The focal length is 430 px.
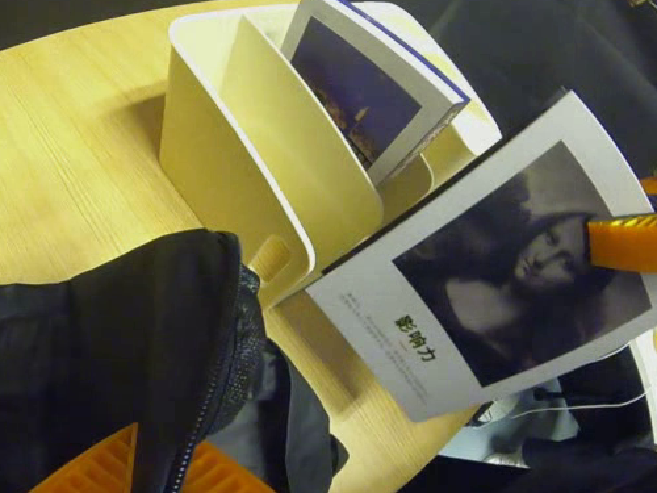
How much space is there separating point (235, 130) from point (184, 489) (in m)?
0.258

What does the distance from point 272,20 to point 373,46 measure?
0.121m

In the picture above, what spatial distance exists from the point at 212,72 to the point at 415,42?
0.267 metres

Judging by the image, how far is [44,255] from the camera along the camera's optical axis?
32.8cm

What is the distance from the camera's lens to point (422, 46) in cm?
47.0

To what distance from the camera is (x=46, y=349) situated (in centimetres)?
26.0

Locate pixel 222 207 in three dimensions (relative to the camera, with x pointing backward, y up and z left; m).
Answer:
(-0.362, 0.040, 0.092)

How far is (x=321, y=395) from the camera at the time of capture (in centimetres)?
40.2

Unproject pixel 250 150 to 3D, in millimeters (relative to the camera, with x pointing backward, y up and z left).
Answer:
(-286, 76, 51)

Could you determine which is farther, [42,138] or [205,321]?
[42,138]

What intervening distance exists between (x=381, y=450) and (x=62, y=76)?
0.637m

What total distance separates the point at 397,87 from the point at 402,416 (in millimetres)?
363

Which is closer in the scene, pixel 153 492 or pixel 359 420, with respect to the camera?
pixel 153 492

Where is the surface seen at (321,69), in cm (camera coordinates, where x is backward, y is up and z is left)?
(-34.6, 17.4, -0.7)

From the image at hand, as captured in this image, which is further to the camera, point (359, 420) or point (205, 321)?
point (359, 420)

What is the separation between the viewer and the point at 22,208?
0.337 m

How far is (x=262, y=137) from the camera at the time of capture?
407 millimetres

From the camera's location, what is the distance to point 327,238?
41.8 cm

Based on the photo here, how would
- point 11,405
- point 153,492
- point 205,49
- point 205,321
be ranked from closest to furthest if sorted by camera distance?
point 153,492 < point 205,321 < point 11,405 < point 205,49

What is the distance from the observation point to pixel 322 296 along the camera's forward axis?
0.312 metres

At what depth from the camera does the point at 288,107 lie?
356mm

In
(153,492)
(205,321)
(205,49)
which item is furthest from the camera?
(205,49)

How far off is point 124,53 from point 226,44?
0.801 feet
